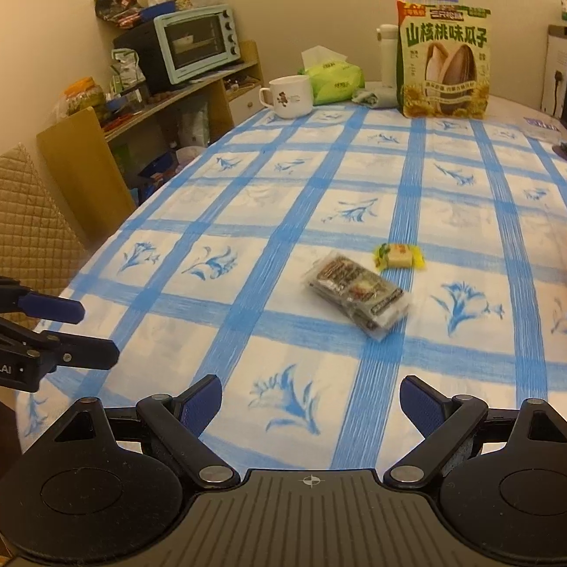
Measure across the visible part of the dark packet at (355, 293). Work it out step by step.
True size ~ 4.1 cm
Edges: (341, 311), (373, 272)
Size in the image = sqrt((373 - 341)**2 + (311 - 272)**2) = 50 px
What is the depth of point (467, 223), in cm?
31.5
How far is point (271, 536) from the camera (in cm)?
4.2
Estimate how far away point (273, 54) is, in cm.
112.6
